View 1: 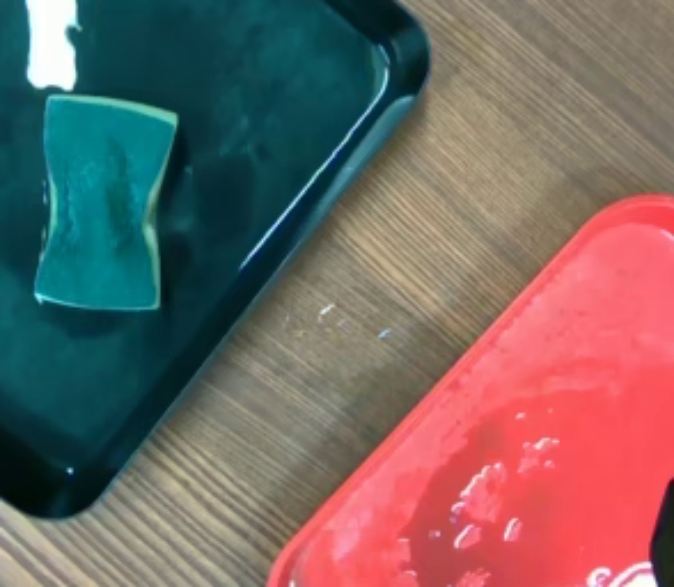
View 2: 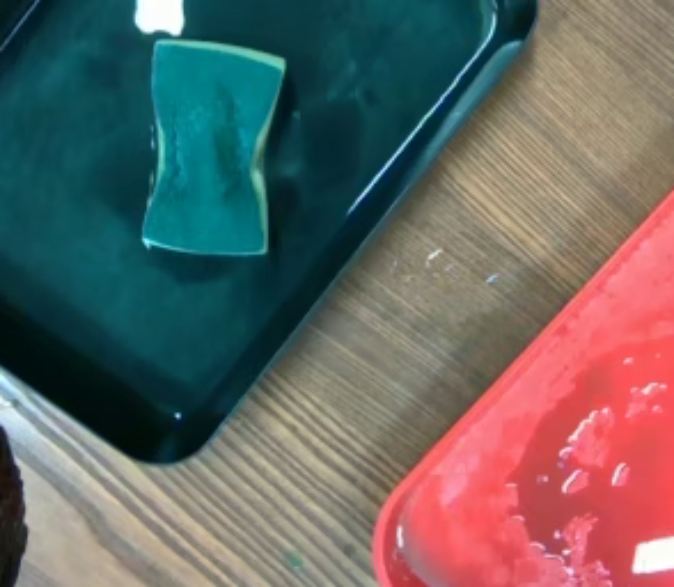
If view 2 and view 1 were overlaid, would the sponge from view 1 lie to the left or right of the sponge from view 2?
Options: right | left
left
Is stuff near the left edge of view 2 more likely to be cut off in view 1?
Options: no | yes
yes
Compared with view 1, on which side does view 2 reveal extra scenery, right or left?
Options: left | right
left
